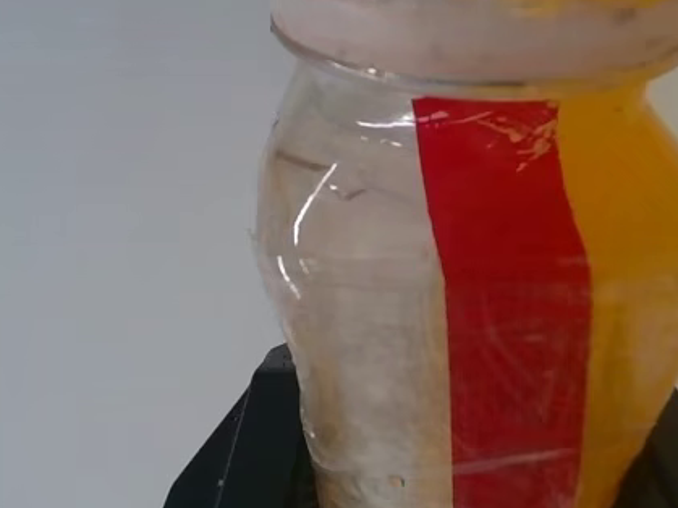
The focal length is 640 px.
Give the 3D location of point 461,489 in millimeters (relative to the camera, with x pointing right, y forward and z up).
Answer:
(12, 63, -24)

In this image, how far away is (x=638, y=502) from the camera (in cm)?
6.2

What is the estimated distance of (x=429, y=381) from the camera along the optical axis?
0.194 ft

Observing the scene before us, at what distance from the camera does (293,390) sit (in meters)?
0.072

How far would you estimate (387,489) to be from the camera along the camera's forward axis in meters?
0.065

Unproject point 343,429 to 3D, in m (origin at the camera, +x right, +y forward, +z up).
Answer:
(0.001, 0.064, -0.018)

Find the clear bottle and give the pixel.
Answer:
(500, 325)

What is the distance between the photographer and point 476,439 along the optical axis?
0.060 m

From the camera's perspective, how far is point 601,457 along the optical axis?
61 mm

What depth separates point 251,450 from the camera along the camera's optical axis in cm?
6.7

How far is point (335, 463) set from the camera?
6.7 centimetres
